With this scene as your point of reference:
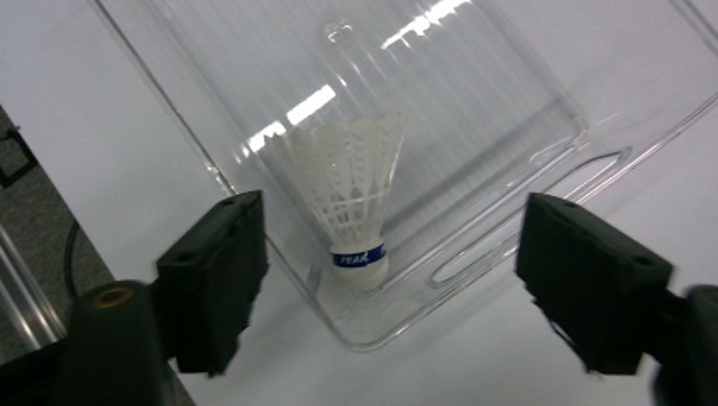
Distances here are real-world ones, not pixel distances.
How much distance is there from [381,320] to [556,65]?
0.163 meters

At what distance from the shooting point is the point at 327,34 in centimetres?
19.9

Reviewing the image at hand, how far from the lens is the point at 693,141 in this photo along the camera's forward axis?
0.190m

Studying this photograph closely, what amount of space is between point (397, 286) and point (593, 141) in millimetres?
128

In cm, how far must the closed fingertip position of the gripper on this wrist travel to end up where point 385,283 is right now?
8.5

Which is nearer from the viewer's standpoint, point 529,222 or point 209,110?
point 529,222

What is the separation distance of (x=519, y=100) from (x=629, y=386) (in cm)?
15.7

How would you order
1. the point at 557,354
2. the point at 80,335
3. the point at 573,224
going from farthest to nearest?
the point at 557,354, the point at 573,224, the point at 80,335

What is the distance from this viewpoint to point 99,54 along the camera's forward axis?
20.3cm

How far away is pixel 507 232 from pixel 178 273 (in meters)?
0.165

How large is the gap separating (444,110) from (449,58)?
29mm

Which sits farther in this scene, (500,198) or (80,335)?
(500,198)

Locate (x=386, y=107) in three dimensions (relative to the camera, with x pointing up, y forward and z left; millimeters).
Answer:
(51, 196, -15)

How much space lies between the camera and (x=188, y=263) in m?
0.069

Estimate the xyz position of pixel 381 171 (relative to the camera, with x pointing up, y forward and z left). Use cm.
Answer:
(1.4, 16.4, -1.0)

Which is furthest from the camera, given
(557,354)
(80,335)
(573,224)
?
(557,354)

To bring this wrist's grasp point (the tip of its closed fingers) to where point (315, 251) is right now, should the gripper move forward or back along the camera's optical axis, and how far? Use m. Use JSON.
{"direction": "forward", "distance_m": 0.080}

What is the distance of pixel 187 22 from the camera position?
0.202 meters

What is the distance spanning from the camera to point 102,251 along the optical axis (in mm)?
200

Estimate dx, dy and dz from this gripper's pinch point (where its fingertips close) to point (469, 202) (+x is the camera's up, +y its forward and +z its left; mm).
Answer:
(8, 78, -48)

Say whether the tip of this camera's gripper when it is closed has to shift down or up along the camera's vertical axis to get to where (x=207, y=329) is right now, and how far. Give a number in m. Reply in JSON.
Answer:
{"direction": "down", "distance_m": 0.017}

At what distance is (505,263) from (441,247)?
3.4cm

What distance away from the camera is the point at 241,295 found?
0.279ft

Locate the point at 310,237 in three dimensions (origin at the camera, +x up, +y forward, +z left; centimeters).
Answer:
(-1.8, 19.4, 2.5)

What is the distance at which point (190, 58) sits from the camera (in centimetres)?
20.1

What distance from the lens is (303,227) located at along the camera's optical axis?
194mm
